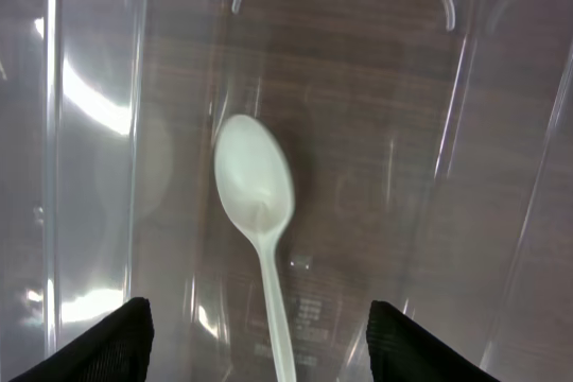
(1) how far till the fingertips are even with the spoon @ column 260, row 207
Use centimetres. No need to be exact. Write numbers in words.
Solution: Eight centimetres.
